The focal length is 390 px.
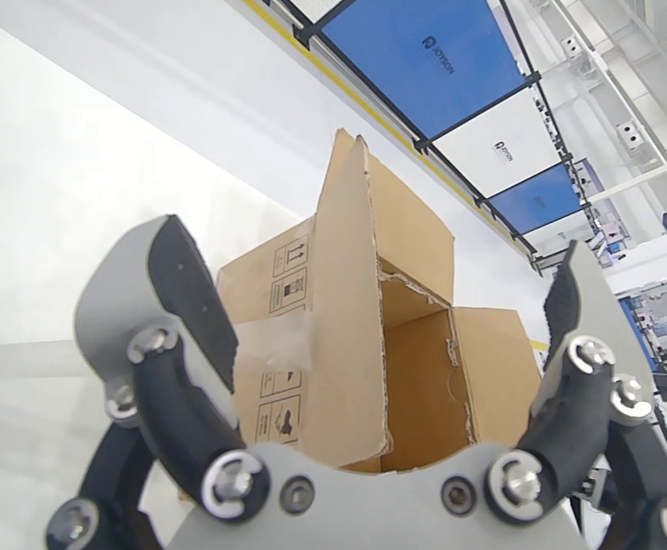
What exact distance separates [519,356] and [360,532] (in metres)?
0.570

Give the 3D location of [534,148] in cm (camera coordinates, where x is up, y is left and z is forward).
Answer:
(122.6, -196.2, 345.6)

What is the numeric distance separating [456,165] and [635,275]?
4.601 metres

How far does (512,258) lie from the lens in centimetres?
484.9

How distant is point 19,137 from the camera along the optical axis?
0.358 metres

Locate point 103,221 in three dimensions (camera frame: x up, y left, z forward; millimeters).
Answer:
(53, 226, 396)

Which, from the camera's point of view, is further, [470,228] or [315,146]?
[470,228]

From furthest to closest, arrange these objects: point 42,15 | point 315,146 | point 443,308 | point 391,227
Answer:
1. point 315,146
2. point 42,15
3. point 443,308
4. point 391,227

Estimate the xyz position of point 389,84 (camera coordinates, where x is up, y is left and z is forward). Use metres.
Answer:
(1.392, -0.403, 2.652)

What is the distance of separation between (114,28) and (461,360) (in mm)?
1446

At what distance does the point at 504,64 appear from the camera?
8.225ft

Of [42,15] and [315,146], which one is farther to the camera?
[315,146]

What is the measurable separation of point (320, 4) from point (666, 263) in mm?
6661

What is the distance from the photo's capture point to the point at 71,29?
108.7 cm

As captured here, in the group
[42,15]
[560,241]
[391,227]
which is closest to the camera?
[391,227]

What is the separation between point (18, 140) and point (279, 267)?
0.867 ft

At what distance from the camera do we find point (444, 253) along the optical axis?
0.590 meters

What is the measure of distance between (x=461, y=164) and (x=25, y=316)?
379.3cm

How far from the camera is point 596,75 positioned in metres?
6.719

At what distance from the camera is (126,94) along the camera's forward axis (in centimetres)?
118.0

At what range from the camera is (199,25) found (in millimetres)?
1546

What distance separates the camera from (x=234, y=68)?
1.650m

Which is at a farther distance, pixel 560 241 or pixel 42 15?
pixel 560 241
